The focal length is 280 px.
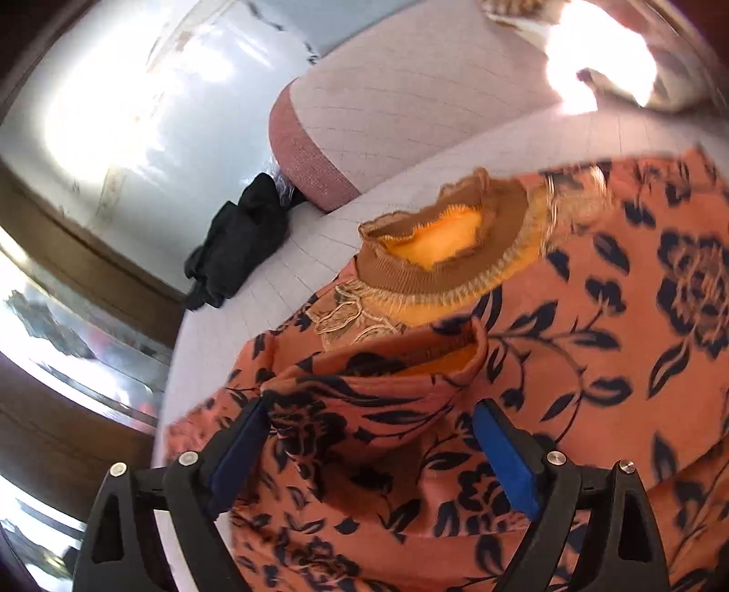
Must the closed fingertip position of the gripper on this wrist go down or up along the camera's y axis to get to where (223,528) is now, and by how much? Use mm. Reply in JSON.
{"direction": "down", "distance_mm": 164}

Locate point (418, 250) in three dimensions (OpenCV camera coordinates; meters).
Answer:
(0.039, -0.052, 0.212)

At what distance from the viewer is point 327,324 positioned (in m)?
0.235

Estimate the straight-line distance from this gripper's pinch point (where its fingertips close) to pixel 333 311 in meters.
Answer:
0.120

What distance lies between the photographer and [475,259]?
0.576 feet

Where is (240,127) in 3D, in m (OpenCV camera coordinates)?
(-0.341, -0.506, 0.563)

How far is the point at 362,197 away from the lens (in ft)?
1.047

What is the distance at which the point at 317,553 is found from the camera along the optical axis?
0.125m

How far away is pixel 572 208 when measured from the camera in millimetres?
142

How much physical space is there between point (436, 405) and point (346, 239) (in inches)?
8.72

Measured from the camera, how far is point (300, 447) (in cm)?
11.1

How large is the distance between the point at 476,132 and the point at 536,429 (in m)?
0.366

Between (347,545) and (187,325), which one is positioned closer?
(347,545)

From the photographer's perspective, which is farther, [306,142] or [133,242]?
[133,242]

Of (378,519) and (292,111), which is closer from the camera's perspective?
(378,519)

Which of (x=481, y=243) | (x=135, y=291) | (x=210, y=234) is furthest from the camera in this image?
(x=135, y=291)

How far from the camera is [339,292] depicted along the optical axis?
0.795ft

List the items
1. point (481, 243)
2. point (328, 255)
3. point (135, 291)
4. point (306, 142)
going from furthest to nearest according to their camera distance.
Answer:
point (135, 291)
point (306, 142)
point (328, 255)
point (481, 243)

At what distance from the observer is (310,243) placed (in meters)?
0.340

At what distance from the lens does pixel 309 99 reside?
1.034ft

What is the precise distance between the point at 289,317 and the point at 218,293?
10.18 inches

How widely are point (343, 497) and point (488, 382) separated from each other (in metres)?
0.095

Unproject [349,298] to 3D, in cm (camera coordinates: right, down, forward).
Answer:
(-1.6, -1.6, 23.2)

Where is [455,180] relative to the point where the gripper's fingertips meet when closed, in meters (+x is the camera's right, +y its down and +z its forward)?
(0.079, -0.164, 0.100)

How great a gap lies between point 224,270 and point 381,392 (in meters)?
0.421

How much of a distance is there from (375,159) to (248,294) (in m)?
0.268

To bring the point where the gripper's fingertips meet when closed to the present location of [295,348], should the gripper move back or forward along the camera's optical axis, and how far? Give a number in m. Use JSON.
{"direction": "forward", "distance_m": 0.114}
